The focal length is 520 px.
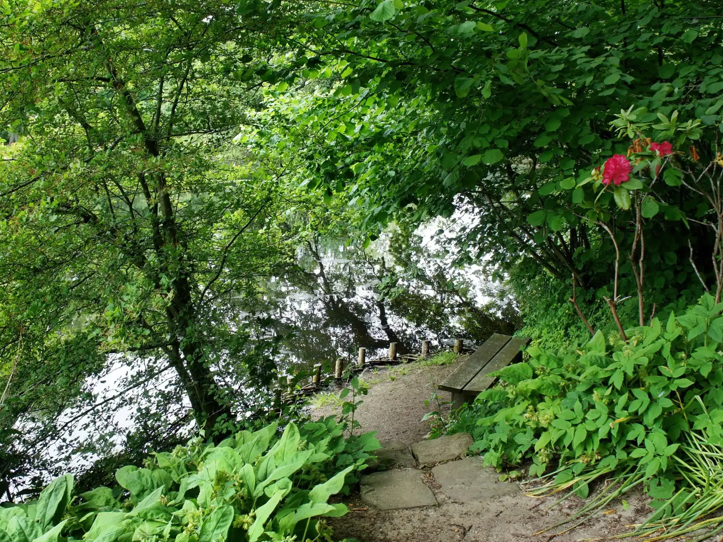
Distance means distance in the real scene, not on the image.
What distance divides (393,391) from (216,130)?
4606mm

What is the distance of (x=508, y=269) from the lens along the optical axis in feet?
18.5

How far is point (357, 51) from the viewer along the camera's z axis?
3.47m

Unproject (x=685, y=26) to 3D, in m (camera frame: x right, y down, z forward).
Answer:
(1.91, -1.44, 3.04)

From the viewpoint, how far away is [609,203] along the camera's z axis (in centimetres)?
314

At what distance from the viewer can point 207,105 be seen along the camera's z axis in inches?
164

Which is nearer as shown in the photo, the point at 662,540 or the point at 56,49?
the point at 662,540

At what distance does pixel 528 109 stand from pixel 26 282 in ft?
10.8

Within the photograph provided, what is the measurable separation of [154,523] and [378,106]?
321cm

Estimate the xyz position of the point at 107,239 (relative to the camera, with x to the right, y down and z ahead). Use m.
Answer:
(-1.72, -0.21, 3.47)

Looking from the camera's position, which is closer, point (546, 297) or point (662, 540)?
point (662, 540)

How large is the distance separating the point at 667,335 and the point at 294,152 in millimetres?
3508

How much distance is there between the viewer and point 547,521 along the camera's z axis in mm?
2376

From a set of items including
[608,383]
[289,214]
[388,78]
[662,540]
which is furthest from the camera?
[289,214]

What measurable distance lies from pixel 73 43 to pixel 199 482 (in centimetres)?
256

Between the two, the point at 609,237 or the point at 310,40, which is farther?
the point at 609,237

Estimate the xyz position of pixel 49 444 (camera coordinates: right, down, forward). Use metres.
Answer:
(-2.09, 1.16, 3.44)

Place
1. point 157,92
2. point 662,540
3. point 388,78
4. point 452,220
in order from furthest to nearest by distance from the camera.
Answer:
point 452,220 > point 157,92 > point 388,78 > point 662,540

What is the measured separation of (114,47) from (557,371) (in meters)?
3.32

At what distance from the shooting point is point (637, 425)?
2441 millimetres

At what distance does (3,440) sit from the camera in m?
3.06

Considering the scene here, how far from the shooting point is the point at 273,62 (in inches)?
238

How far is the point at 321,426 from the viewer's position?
10.4 ft
